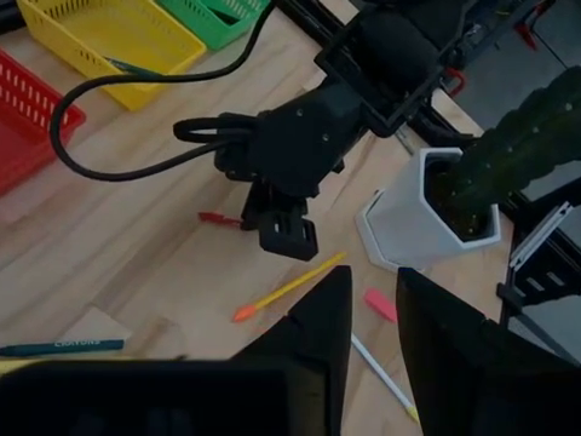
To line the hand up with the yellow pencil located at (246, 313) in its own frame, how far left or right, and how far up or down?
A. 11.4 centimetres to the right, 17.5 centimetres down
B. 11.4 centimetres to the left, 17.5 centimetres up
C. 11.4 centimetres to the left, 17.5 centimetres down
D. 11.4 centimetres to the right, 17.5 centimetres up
C
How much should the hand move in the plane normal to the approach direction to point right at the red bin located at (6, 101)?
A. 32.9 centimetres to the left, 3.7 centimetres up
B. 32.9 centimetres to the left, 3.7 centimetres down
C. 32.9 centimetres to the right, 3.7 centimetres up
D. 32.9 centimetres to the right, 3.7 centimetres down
A
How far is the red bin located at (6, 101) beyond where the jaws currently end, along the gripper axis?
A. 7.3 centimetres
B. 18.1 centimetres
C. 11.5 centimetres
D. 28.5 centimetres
D
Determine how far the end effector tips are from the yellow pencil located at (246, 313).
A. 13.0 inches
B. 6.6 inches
A
